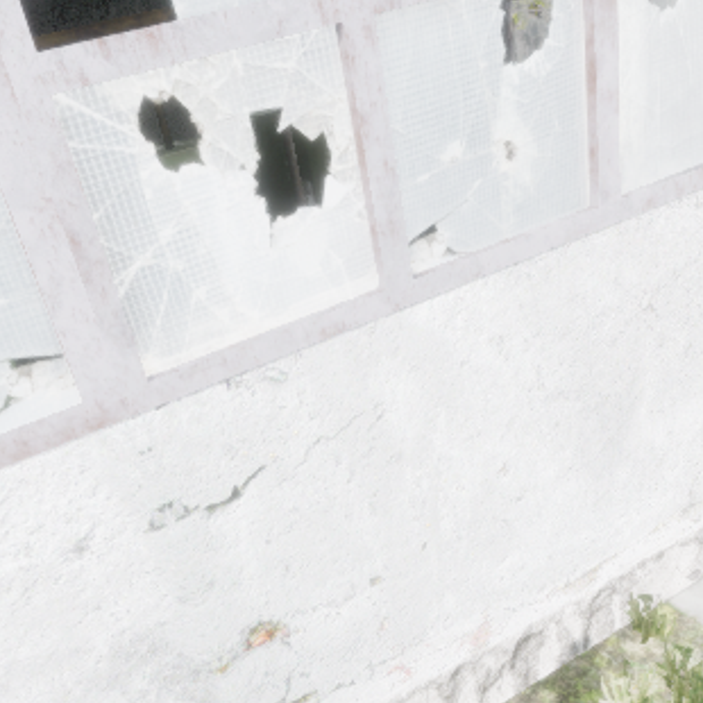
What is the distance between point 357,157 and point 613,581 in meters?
3.21

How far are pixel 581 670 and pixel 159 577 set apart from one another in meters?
3.01

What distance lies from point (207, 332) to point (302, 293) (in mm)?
3398

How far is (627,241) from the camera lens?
13.3 feet

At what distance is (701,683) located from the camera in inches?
159

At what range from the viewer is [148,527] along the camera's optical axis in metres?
2.92

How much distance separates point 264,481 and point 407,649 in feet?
4.80

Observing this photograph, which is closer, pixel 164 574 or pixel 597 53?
pixel 164 574

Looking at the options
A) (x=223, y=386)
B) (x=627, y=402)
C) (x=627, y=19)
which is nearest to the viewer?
(x=223, y=386)

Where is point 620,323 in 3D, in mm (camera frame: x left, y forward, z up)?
(-1419, 4166, 112)

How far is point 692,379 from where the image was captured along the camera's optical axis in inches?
182

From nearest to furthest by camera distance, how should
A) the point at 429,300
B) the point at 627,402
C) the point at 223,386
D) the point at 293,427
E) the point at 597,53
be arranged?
the point at 223,386 < the point at 293,427 < the point at 429,300 < the point at 597,53 < the point at 627,402

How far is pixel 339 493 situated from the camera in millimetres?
3415

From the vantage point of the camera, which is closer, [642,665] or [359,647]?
[359,647]

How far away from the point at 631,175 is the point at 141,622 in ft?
35.2

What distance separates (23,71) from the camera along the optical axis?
2.42 metres

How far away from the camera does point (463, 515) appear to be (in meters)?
3.88

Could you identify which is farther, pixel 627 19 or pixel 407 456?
pixel 627 19

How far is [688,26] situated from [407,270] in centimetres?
3128

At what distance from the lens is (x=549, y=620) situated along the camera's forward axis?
4482mm

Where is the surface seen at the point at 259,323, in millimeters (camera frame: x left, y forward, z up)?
(1386, 10586, 343)

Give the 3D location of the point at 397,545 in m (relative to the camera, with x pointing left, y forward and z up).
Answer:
(-0.22, 3.69, -1.02)

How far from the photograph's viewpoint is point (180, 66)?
20.4 meters
